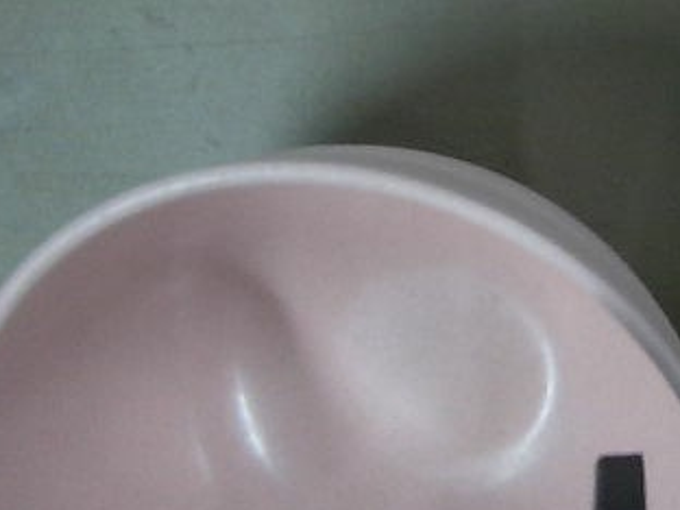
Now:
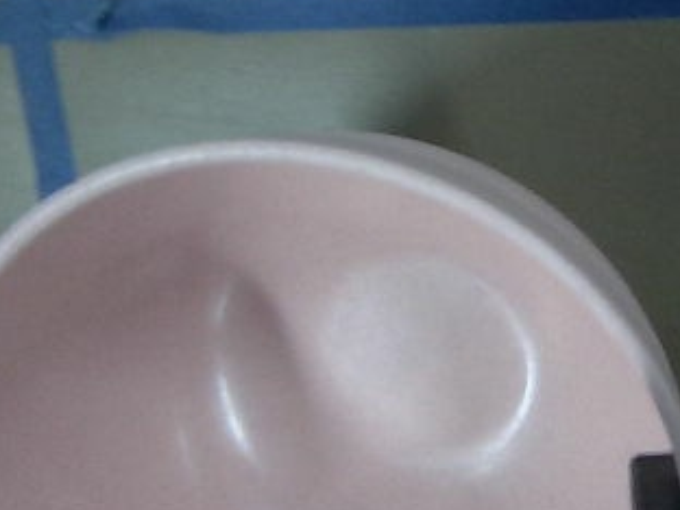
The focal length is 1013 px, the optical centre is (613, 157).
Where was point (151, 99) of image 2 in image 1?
out of view
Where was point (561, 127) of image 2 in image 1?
out of view
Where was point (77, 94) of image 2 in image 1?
out of view
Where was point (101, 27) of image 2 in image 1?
out of view
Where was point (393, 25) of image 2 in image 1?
out of view
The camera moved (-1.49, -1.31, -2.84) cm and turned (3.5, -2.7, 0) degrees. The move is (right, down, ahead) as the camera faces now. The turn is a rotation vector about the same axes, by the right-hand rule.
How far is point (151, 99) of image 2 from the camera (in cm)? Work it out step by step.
In image 1: out of view, so can't triangulate
Depth by eye ~ 22.2 cm
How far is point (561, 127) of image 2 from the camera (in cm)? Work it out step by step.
In image 1: out of view, so can't triangulate
Depth by eye ~ 21.3 cm
